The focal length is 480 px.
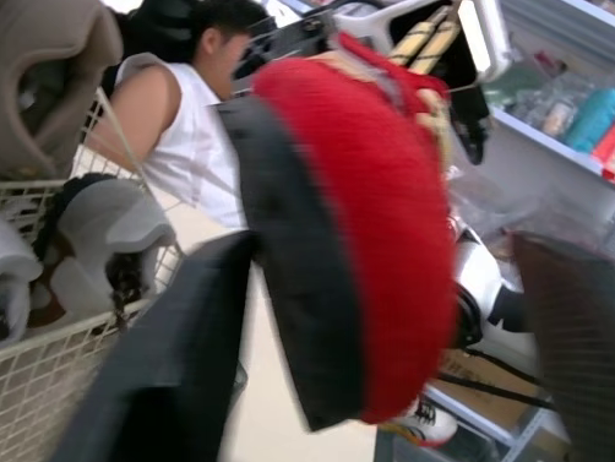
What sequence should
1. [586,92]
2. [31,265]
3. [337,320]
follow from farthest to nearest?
[586,92] > [31,265] > [337,320]

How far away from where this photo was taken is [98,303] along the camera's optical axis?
27.1 centimetres

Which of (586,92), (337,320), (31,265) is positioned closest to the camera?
(337,320)

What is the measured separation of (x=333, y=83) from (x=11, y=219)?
0.246m

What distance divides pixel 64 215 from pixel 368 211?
0.788ft

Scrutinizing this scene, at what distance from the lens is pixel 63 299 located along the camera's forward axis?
268 mm

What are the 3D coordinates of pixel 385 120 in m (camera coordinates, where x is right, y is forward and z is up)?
(0.015, 0.093, 0.022)

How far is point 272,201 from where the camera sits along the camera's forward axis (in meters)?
0.092

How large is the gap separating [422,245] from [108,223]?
0.223 metres

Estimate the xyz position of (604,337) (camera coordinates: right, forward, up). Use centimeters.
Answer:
(4.4, 6.9, -1.6)

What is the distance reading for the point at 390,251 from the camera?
85 millimetres

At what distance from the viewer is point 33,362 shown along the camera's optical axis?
24.3cm

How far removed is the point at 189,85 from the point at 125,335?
1070 millimetres

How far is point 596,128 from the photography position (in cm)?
135.4

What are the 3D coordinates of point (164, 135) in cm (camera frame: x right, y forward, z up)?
(-29.7, 102.2, 20.1)

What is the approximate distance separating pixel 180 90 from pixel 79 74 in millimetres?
817

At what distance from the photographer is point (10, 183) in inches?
10.19

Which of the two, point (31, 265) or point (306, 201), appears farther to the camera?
point (31, 265)

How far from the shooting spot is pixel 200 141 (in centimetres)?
104.7

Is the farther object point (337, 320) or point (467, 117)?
point (467, 117)

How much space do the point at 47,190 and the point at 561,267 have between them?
0.912 feet

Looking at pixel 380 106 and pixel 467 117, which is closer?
pixel 380 106

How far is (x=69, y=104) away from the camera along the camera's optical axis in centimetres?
26.9
